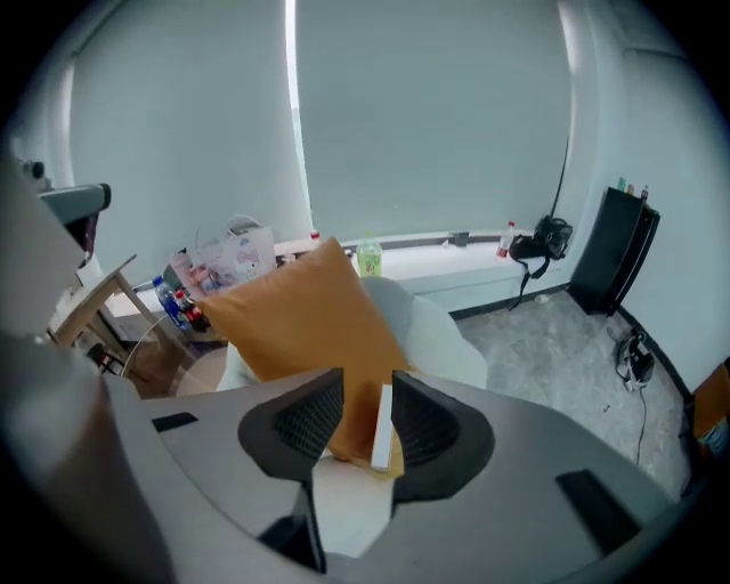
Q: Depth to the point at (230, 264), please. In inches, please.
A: The range from the camera to the point at (230, 264) is 26.1 in.
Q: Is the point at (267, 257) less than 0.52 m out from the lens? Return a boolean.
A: false
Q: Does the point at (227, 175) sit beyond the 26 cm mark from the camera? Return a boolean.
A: true
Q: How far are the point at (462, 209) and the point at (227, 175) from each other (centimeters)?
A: The actual distance between the point at (462, 209) and the point at (227, 175) is close to 115.1 cm.
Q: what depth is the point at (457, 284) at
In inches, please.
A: From the lens, the point at (457, 284) is about 31.8 in away.
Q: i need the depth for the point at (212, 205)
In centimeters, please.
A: Seen from the camera, the point at (212, 205) lies at a depth of 62.5 cm.
